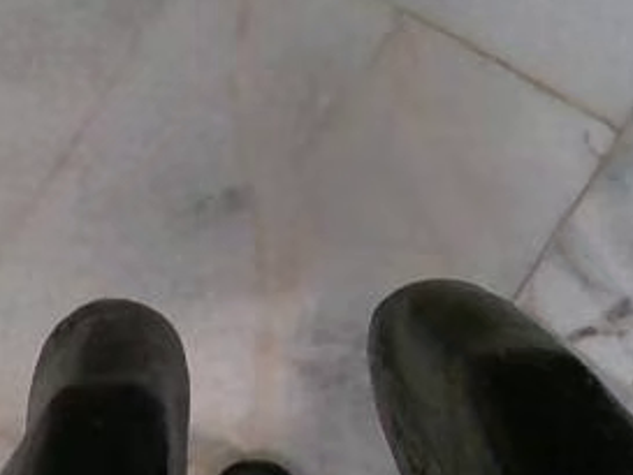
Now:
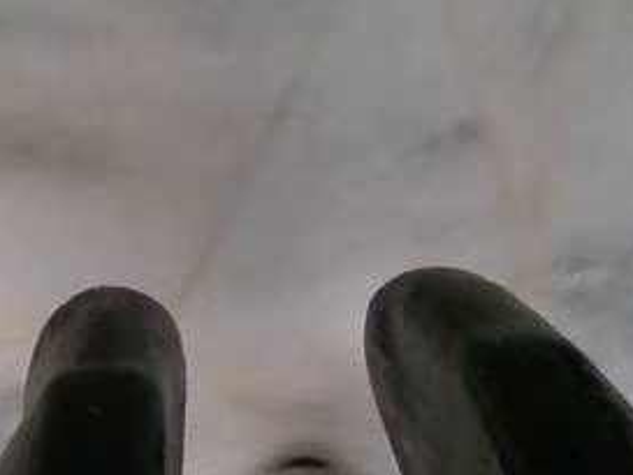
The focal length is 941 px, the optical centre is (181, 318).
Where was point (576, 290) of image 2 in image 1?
[314, 363]
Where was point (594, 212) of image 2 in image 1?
[341, 288]
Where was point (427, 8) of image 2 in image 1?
[211, 74]
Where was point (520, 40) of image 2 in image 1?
[292, 116]
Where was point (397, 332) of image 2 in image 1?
on the gripper
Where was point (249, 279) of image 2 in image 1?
[16, 316]
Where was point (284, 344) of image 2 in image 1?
hidden
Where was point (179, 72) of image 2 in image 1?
out of view
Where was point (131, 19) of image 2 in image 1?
out of view
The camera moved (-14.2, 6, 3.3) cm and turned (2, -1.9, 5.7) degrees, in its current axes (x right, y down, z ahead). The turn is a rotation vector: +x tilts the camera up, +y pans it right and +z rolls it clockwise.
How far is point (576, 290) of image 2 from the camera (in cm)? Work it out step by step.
In image 1: (314, 363)
Lens distortion: small
Without the rotation = (314, 363) rotated by (-2, 1.9, -5.7) degrees = (352, 381)
Parallax in x = 352 - 576 = -224 px
Pixels from centre = 352 - 181 = 171 px
Depth = (focal length * move right - pixels from centre * move ahead) / parallax = (941 * (-14.2) - 171 * 3.3) / (-224) = (-13362.2 - 564.3) / (-224) = -13926.5 / (-224) = 62.2 cm
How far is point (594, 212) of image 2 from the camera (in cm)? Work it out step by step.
In image 1: (341, 288)
Lens distortion: small
Without the rotation = (341, 288) rotated by (-2, 1.9, -5.7) degrees = (371, 303)
Parallax in x = 371 - 594 = -223 px
Pixels from centre = 371 - 181 = 190 px
Depth = (focal length * move right - pixels from centre * move ahead) / parallax = (941 * (-14.2) - 190 * 3.3) / (-223) = (-13362.2 - 627) / (-223) = -13989.2 / (-223) = 62.7 cm
